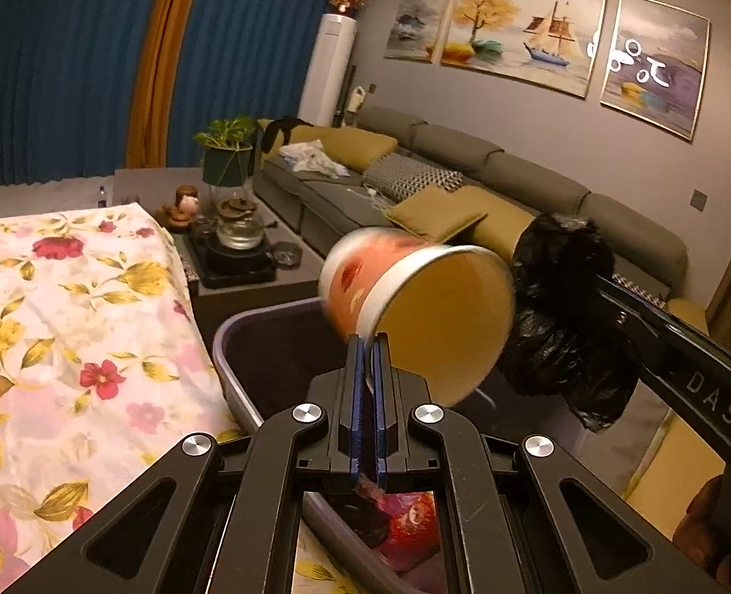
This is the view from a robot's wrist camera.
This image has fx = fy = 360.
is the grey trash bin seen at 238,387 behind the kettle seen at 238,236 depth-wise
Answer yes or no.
No.
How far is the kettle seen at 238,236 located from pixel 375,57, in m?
Around 2.668 m, point to point.
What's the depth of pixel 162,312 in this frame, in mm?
289 mm or so.
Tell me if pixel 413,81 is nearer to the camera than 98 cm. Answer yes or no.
No.
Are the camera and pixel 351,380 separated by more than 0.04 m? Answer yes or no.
Yes.
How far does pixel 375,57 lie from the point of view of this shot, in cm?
I'd estimate 266.0 cm.
